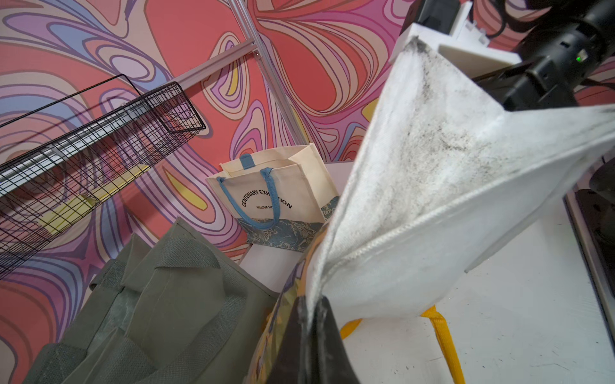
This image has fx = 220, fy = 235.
- range to the spot at pixel x=351, y=25 (centimetres): 57.8
- measured depth of the spot at pixel x=215, y=299 (centimetres): 33.0
- depth to the spot at pixel x=295, y=221 (centimetres): 54.9
- the spot at pixel x=60, y=356 distance to camera (centimetres): 23.6
- the spot at pixel x=148, y=189 observed depth (centimetres): 51.6
- depth diff the spot at pixel x=515, y=349 - the spot at pixel x=463, y=185 (centimetres): 19.1
